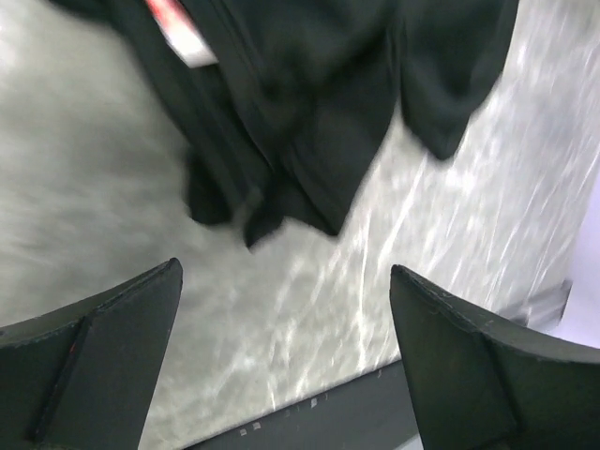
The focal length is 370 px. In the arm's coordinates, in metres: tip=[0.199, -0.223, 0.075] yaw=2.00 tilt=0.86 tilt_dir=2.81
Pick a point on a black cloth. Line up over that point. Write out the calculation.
Black cloth: at (284, 122)
Spot straight below the gripper: (212, 231)
Gap right in the image ≈ 0.026 m
Gap up in the image ≈ 0.057 m
Image right, in the arm's axes = (cos(yaw), sin(yaw)) = (cos(2.00), sin(2.00)) = (-0.416, 0.909)
Image up, in the arm's axes = (-sin(yaw), cos(yaw)) = (-0.909, -0.416)
Move = gap right · image right + gap up · image up = 0.026 · (-0.416, 0.909) + 0.057 · (-0.909, -0.416) = (-0.063, 0.000) m
New position = tip + move = (0.199, -0.223) + (-0.063, 0.000) = (0.136, -0.223) m
Length of the move = √((-0.063)² + 0.000²) = 0.063 m
Lined up to begin with (within 0.02 m)? 0.063 ≥ 0.02, so no
